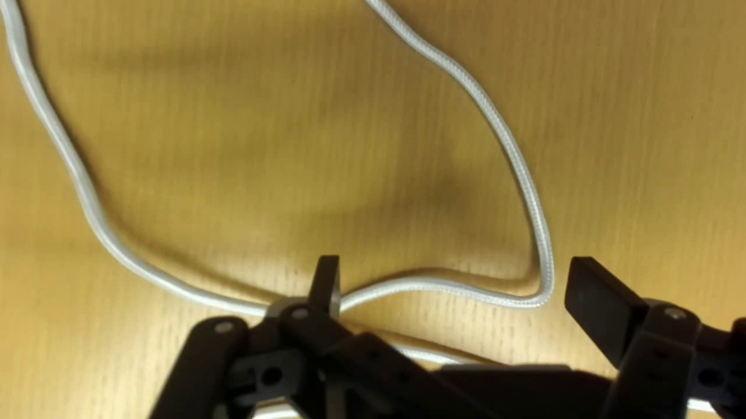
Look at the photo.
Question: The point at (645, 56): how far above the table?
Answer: 0.000 m.

